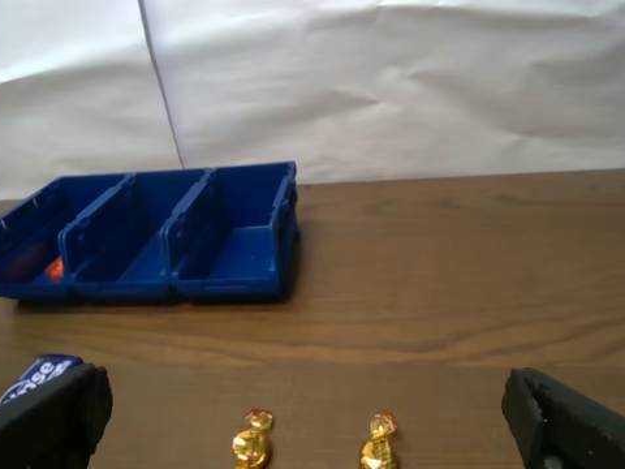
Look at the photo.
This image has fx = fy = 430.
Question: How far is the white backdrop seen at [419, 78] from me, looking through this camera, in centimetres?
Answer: Its depth is about 52.6 cm.

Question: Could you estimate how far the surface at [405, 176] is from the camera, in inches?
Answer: 23.3 in, roughly.

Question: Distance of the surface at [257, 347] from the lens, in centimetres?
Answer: The camera is 34.6 cm from the surface at [257, 347].

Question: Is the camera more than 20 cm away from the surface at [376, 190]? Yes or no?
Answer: Yes.

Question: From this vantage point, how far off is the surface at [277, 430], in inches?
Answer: 10.9 in.

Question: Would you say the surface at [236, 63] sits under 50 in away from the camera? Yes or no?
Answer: Yes.

